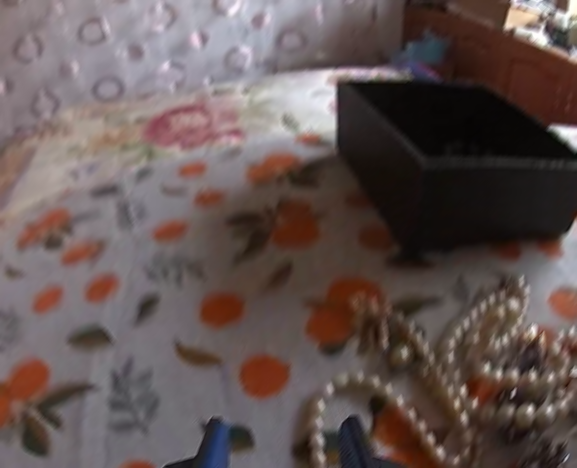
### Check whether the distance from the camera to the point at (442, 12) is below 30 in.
No.

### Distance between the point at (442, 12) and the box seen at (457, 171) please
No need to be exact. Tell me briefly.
Roughly 81 in in a straight line.

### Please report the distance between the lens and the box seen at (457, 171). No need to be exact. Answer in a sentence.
It's 7 in away.

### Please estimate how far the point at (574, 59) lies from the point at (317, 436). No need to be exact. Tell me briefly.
Looks like 67 in.

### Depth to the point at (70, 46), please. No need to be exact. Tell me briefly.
Looks like 62 in.

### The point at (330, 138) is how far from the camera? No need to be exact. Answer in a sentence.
That's 12 in.

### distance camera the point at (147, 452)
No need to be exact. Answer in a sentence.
The camera is 5 in from the point at (147, 452).

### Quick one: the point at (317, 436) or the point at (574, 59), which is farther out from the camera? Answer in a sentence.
The farther one is the point at (574, 59).

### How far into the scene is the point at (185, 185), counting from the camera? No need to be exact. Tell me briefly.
Roughly 11 in.

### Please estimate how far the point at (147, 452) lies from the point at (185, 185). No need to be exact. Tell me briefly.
Just about 7 in.

